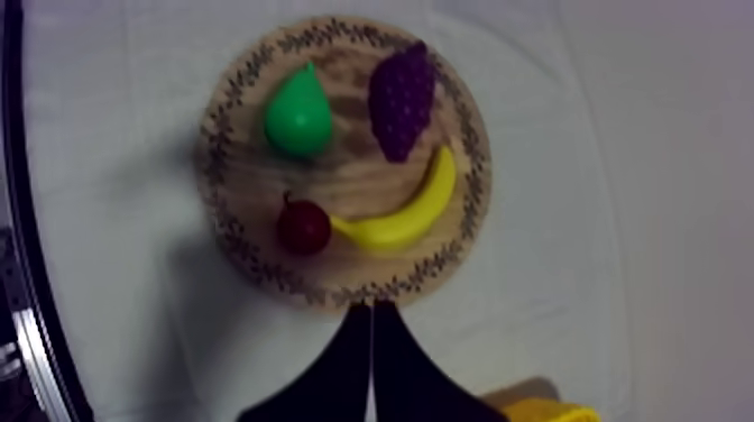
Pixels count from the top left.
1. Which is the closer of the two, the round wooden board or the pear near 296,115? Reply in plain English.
Measured from the camera, the closer of the round wooden board and the pear near 296,115 is the pear.
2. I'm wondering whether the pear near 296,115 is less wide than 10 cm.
yes
